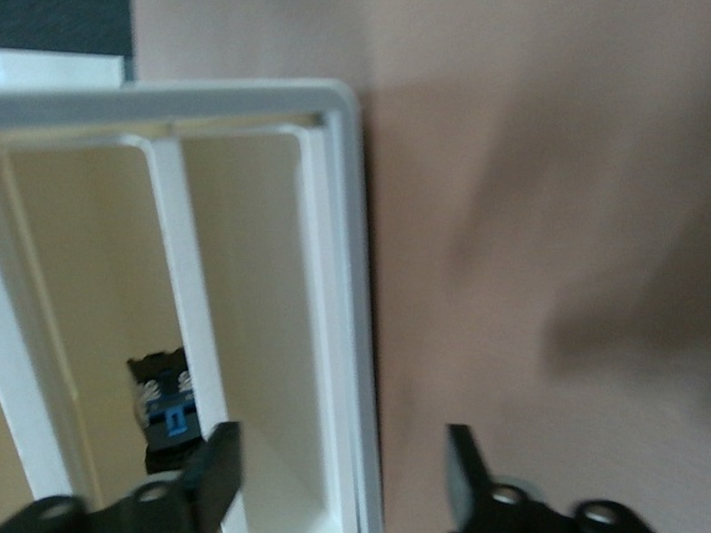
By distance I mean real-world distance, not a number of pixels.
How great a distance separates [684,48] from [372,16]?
0.134 m

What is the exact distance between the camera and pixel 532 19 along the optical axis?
0.492 feet

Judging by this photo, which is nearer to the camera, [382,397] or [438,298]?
[438,298]

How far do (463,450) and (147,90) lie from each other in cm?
15.8

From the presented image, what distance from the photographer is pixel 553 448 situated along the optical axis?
17.1cm

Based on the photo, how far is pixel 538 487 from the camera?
0.587 feet

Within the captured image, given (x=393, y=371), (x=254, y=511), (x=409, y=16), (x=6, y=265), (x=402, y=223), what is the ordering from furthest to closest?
(x=254, y=511) > (x=393, y=371) > (x=402, y=223) > (x=409, y=16) > (x=6, y=265)

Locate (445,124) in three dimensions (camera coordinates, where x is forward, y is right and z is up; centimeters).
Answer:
(18.8, 3.6, 5.6)

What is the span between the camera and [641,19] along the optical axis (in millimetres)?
124

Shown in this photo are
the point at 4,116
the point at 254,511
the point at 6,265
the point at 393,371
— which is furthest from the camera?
the point at 254,511

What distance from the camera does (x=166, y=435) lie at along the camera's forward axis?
26.4 centimetres

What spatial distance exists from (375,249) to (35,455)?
167 mm

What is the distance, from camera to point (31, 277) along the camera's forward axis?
7.53 inches

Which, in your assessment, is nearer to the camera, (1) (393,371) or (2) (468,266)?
(2) (468,266)

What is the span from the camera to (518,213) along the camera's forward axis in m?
0.167

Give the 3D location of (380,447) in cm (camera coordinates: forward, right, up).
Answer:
(27.6, 1.5, -10.5)

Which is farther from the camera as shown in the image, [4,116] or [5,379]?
[5,379]

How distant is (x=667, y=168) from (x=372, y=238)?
0.141 m

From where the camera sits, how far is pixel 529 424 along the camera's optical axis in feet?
0.586

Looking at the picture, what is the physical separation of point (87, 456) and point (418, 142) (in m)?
0.233

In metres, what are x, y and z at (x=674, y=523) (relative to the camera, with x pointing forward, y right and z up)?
(0.137, 0.096, -0.077)

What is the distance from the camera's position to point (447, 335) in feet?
0.688

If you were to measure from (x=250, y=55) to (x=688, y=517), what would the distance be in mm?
331
